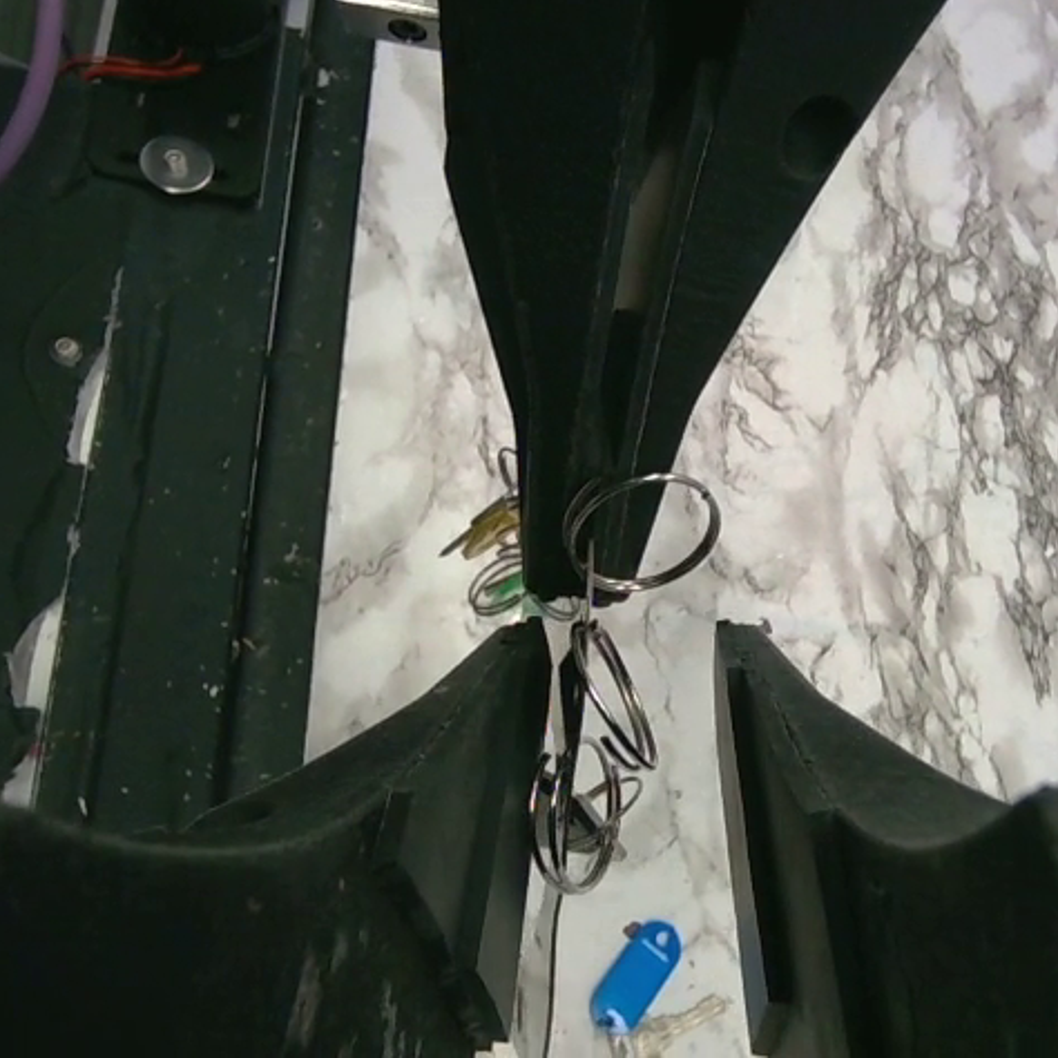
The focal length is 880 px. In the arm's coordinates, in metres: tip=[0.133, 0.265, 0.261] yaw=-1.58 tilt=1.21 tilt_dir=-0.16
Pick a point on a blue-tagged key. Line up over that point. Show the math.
Blue-tagged key: pixel (643, 967)
Spot straight below the gripper: (445, 745)
Error right in the image ≈ 0.088 m
Error up in the image ≈ -0.091 m
Image right, in the arm's axes = (cos(yaw), sin(yaw)) = (cos(-1.58), sin(-1.58)) = (-0.009, -1.000)
Image up, in the arm's axes = (-sin(yaw), cos(yaw)) = (1.000, -0.009)
Move = error right × image right + error up × image up = 0.088 × (-0.009, -1.000) + (-0.091) × (1.000, -0.009) = (-0.092, -0.087) m
Goal = tip + move = (0.133, 0.265) + (-0.092, -0.087) = (0.041, 0.178) m
Distance to move = √((-0.092)² + (-0.087)²) = 0.127 m
Lined up before moving (within 0.02 m)? 0.127 ≥ 0.02, so no
